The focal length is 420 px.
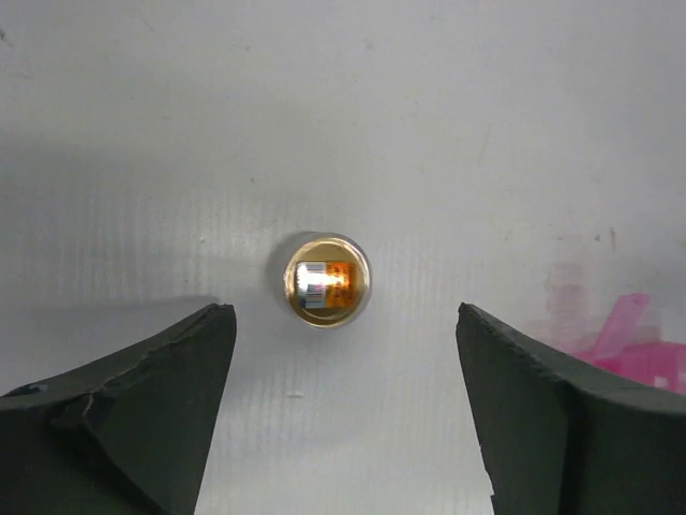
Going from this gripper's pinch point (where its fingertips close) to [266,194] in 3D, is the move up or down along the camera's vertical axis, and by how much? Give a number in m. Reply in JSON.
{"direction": "up", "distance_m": 0.045}

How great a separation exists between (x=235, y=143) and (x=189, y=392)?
9.7cm

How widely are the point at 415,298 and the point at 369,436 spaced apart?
67 millimetres

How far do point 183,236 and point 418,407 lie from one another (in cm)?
13.4

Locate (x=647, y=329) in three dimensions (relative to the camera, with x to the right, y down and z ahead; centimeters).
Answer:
(21.2, 4.8, 29.0)

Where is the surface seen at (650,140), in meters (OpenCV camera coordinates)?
(0.210, -0.083, 0.285)

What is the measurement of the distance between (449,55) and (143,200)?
0.524 feet

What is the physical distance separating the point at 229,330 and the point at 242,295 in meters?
0.023

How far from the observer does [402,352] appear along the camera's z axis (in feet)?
0.656

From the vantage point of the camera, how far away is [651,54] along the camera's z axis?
28.3cm

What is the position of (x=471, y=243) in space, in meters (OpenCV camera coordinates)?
(0.066, -0.010, 0.217)

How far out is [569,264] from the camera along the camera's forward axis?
252 millimetres

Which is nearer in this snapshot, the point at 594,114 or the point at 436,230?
the point at 436,230

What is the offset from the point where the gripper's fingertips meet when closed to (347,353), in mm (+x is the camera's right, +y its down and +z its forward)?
(2, 23, 38)

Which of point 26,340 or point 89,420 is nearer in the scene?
point 89,420

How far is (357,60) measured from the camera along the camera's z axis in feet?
0.610

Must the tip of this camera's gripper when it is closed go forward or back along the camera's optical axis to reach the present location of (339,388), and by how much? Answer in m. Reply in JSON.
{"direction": "forward", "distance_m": 0.036}

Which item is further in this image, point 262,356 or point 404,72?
point 404,72

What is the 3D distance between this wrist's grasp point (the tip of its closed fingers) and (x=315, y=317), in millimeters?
21

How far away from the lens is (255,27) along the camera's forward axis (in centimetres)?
16.6

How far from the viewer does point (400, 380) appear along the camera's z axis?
0.655 feet

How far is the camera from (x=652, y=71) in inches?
11.16

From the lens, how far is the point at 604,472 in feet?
0.209

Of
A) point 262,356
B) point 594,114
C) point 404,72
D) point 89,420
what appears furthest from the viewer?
point 594,114

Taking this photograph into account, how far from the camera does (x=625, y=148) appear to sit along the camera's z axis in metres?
0.273

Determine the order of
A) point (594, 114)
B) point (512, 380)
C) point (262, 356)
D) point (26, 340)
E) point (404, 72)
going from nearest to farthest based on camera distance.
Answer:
point (512, 380) < point (26, 340) < point (262, 356) < point (404, 72) < point (594, 114)

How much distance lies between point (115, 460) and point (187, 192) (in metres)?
0.104
